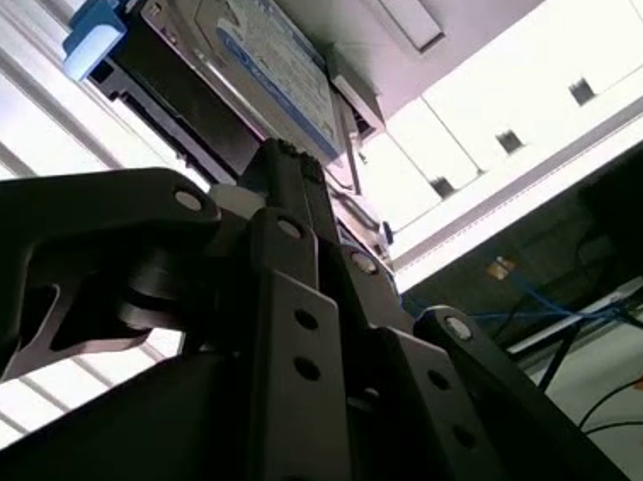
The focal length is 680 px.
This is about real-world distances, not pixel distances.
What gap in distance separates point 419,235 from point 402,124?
6.7 centimetres

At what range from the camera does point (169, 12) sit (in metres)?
0.165

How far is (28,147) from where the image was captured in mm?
330

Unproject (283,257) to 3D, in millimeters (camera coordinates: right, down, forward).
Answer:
(-6, 3, 111)

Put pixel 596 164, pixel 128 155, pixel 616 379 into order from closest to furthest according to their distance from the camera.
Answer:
pixel 128 155 < pixel 596 164 < pixel 616 379

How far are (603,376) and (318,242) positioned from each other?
1.428 metres

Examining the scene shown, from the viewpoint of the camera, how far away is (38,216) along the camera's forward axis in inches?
3.56

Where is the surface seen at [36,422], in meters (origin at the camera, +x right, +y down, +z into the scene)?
(-0.194, 0.124, 0.439)

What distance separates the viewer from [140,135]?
33.3 centimetres

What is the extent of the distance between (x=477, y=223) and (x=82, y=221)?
306mm

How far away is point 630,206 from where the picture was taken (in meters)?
1.317

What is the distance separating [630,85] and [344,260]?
0.887 feet

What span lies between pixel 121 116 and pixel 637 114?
0.836ft

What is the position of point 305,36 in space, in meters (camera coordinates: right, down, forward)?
(-0.008, -0.092, 0.304)

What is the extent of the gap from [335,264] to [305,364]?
38 millimetres

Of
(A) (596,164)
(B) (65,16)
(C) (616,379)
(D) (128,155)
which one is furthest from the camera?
(C) (616,379)

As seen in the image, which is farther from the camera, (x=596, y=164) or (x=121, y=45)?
(x=596, y=164)

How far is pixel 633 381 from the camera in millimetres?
1430

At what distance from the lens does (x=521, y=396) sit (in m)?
0.111

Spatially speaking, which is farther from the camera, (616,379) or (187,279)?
(616,379)

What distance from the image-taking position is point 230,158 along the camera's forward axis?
0.174 metres

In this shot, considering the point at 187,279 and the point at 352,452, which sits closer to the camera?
the point at 352,452

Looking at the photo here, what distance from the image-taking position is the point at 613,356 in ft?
4.548
